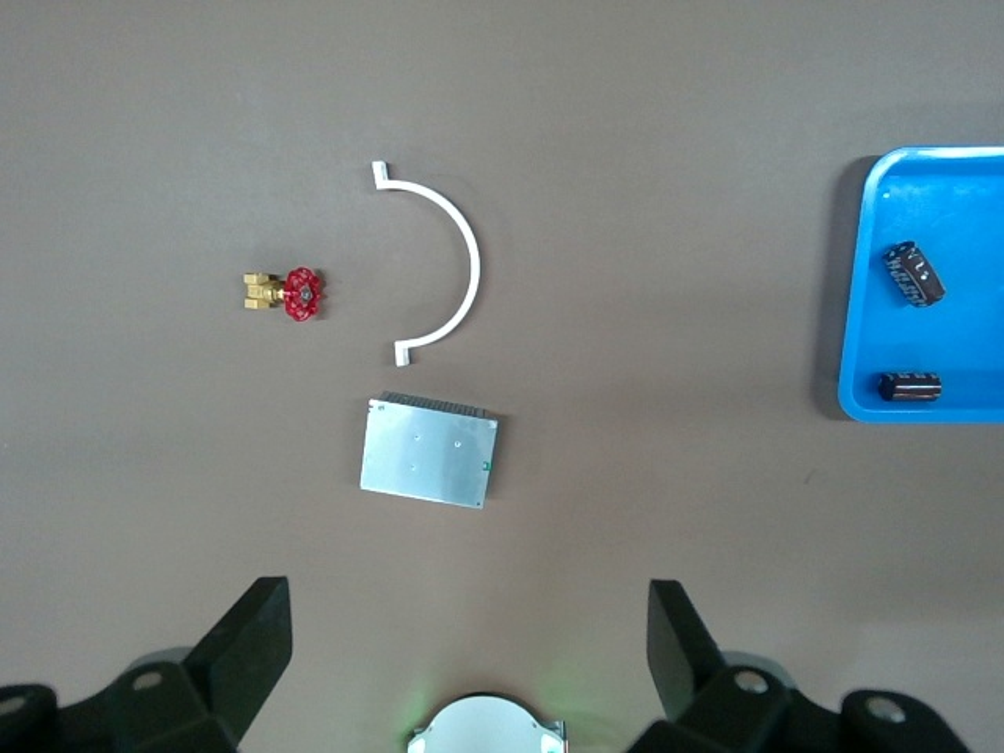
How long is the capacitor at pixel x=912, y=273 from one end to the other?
67 mm or so.
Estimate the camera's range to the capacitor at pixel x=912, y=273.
Around 575 mm.
